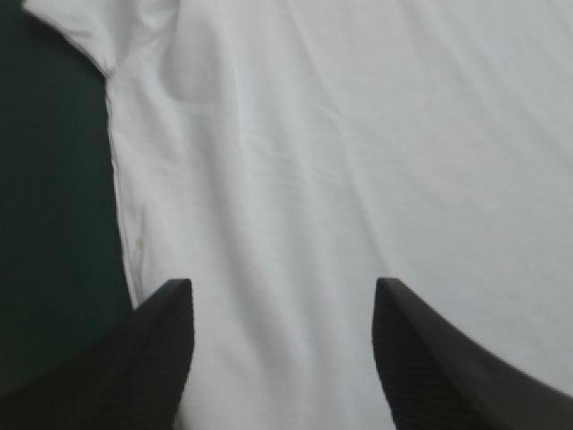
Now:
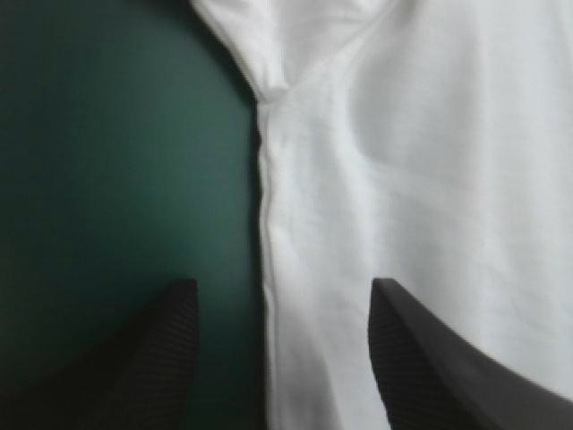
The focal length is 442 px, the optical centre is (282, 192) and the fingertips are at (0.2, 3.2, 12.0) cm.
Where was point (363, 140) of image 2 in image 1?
[167, 89]
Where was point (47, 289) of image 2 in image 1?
out of view
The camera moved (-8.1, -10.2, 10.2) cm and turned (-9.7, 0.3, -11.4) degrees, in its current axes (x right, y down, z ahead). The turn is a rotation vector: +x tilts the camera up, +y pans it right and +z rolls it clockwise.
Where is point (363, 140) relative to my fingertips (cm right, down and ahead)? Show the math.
Same point in image 1: (167, 89)
Lens distortion: small
With the camera's turn undone = (167, 89) rotated by (9.7, -0.3, 11.4) degrees = (189, -17)
Disparity in x = 189 - 363 = -174 px
Pixels from centre = 189 - 282 = -93 px
Depth = (focal length * move right - pixels from centre * move ahead) / disparity = (442 * (-8.1) - (-93) * 10.2) / (-174) = (-3580.2 - (-948.6)) / (-174) = -2631.6 / (-174) = 15.1 cm
Right of the camera = (x - centre x) * depth / focal length = (363 - 282) * 15.1 / 442 = 2.8 cm
Down from the camera = (y - centre y) * depth / focal length = (140 - 192) * 15.1 / 442 = -1.8 cm
Offset = (right, down, depth) - fingertips = (2.8, -1.8, 15.1) - (0.2, 3.2, 12.0) = (2.6, -5.0, 3.1) cm
Between the fingers? no
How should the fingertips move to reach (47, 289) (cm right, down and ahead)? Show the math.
Same point in image 1: out of view, so can't triangulate
Depth by eye: about 11.8 cm
Right of the camera = (x - centre x) * depth / focal length = (47 - 282) * 11.8 / 442 = -6.3 cm
Down from the camera = (y - centre y) * depth / focal length = (289 - 192) * 11.8 / 442 = 2.6 cm
Offset = (right, down, depth) - fingertips = (-6.3, 2.6, 11.8) - (0.2, 3.2, 12.0) = (-6.5, -0.6, -0.2) cm
Between the fingers? no
